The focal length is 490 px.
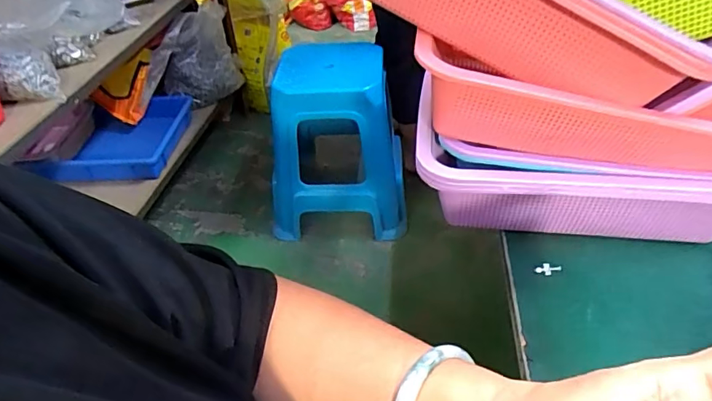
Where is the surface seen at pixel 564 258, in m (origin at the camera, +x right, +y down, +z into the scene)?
(0.187, 0.052, 0.440)

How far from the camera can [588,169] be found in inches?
15.55

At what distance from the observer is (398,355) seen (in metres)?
0.272

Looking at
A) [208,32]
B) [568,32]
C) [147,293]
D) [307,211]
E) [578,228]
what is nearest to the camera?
[147,293]

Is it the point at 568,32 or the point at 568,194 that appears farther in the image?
the point at 568,194

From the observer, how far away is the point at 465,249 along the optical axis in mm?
1381

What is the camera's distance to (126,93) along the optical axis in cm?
148.7

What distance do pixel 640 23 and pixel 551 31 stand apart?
5.5 cm

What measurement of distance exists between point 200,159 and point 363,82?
71.9cm

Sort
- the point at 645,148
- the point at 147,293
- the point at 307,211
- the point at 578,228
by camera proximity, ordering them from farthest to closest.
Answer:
the point at 307,211 > the point at 578,228 > the point at 645,148 > the point at 147,293

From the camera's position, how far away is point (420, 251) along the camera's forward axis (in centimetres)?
142.7

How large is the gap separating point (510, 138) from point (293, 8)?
2206 mm

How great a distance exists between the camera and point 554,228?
457 mm

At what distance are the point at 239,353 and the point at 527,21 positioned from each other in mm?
288

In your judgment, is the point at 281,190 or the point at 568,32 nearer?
the point at 568,32

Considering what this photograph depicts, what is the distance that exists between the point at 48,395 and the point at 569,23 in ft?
1.136

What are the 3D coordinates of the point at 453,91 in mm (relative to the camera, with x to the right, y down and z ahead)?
(77, -87, 390)

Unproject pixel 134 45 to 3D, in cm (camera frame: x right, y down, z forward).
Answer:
(-55.8, -39.0, 124.0)

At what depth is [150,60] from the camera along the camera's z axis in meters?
1.456

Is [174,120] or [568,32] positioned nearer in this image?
[568,32]

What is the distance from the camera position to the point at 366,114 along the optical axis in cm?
121.7

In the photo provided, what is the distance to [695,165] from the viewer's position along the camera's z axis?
0.395 metres

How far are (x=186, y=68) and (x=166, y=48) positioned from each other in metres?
0.103
